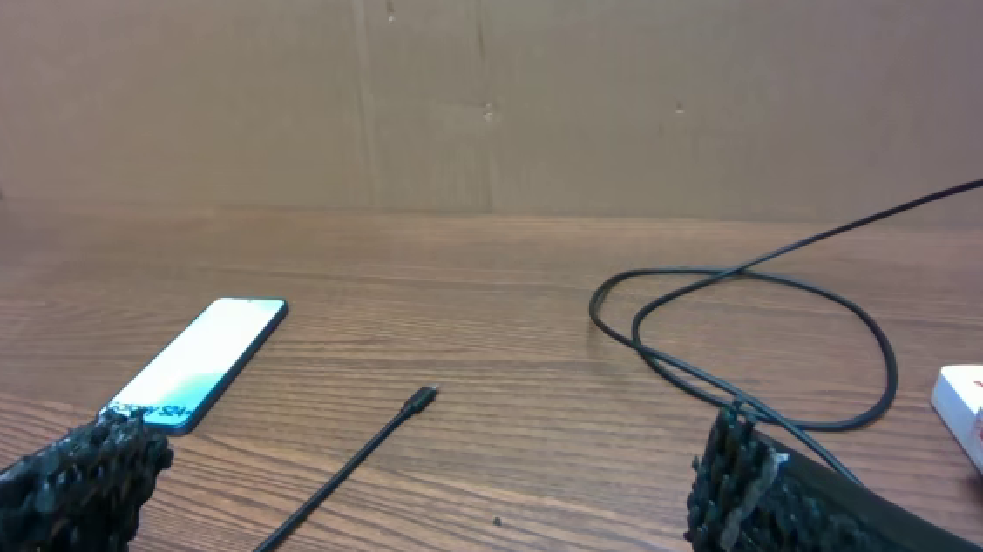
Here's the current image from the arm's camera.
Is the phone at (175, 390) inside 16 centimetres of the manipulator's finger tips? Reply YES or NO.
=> NO.
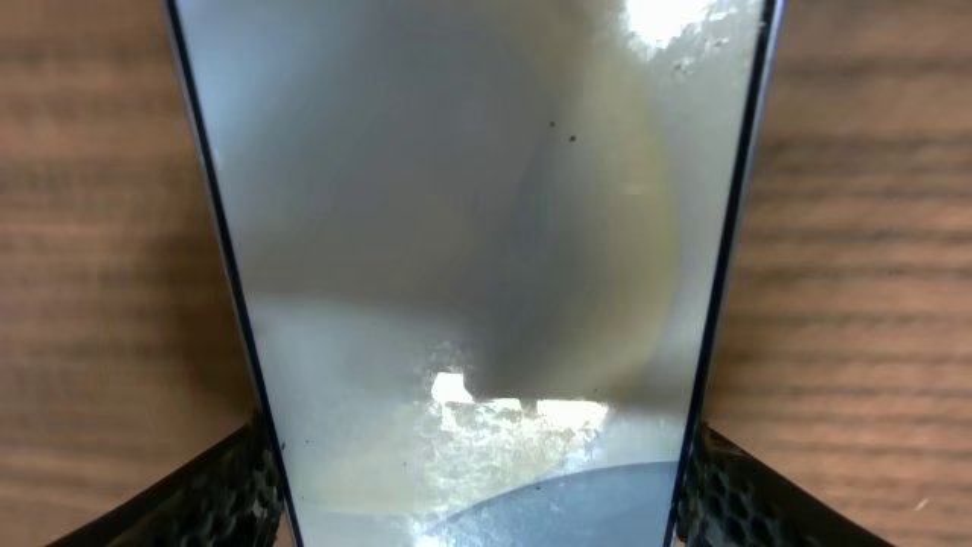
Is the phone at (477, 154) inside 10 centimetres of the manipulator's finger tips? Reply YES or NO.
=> YES.
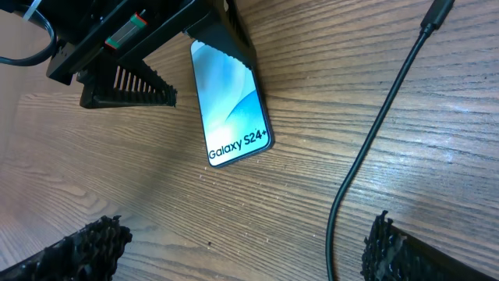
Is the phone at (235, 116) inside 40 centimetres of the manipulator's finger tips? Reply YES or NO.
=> YES.
